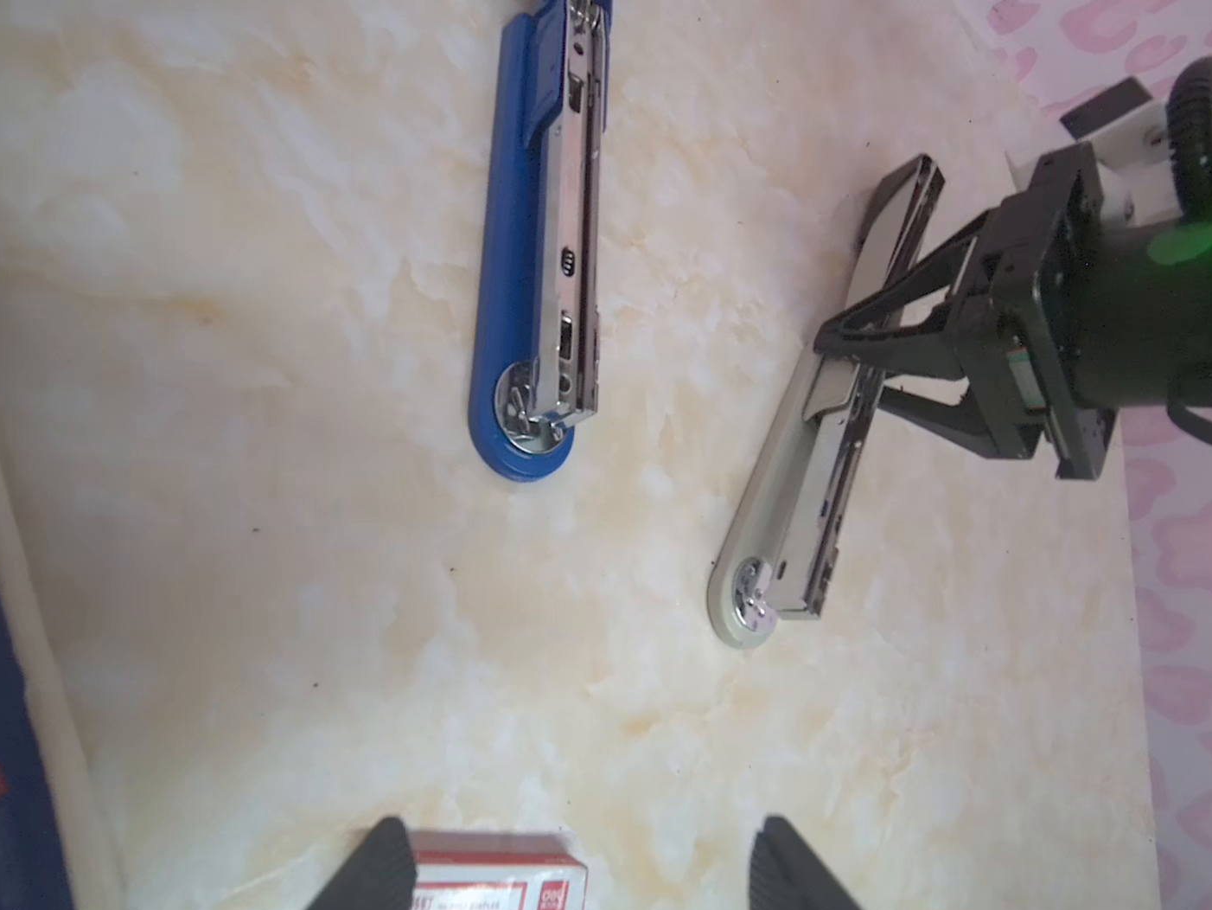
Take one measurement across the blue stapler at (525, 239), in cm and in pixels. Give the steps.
True size ≈ 3.8 cm
Endpoints: (483, 238), (597, 242)
Apparent size = √((597 − 483)² + (242 − 238)²) = 114 px
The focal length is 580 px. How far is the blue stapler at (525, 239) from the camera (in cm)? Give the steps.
Depth = focal length × true size ÷ apparent size = 580 × 3.8 ÷ 114 = 19.3 cm
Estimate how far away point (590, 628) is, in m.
0.204
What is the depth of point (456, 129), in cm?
19.4
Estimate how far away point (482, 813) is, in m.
0.177
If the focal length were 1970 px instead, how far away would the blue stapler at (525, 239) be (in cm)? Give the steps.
Depth = focal length × true size ÷ apparent size = 1970 × 3.8 ÷ 114 = 65.7 cm
